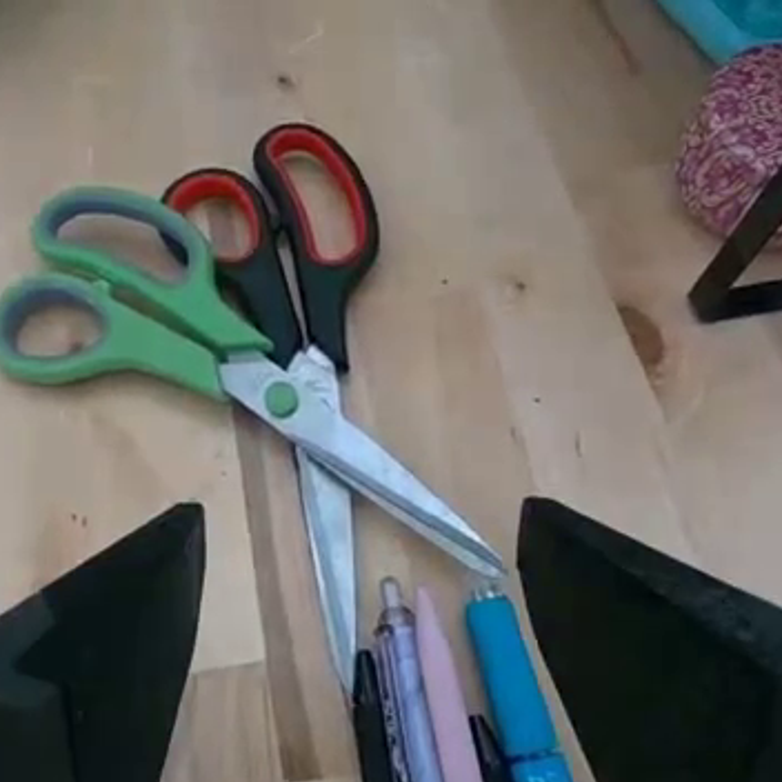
Say whether the arm needs to shift left or right to align with the speckled pink roll located at (x=769, y=89). Answer: Right.
What's the approach distance from the fingertips to the speckled pink roll located at (x=769, y=89)? (Unit: cm) Answer: 14.7 centimetres.
